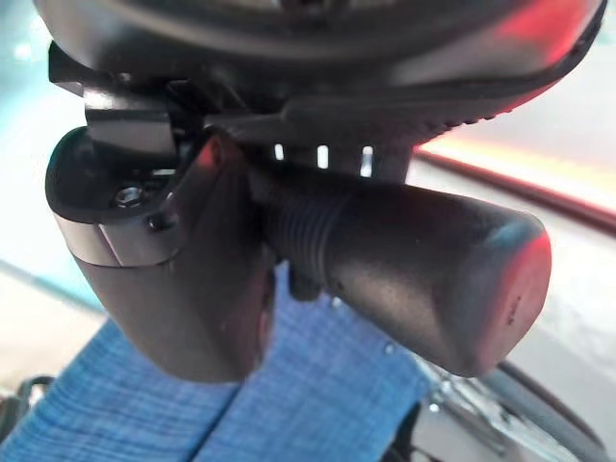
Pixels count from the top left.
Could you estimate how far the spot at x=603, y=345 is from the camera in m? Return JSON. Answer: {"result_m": 0.548}
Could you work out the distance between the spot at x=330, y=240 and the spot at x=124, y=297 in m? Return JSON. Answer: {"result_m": 0.050}
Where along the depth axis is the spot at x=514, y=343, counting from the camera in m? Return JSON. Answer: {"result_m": 0.065}
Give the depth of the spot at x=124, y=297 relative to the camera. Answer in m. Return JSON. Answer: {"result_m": 0.067}
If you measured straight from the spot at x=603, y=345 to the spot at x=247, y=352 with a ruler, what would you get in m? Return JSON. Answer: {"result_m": 0.767}
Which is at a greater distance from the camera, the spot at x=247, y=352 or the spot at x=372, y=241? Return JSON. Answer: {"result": "spot at x=247, y=352"}
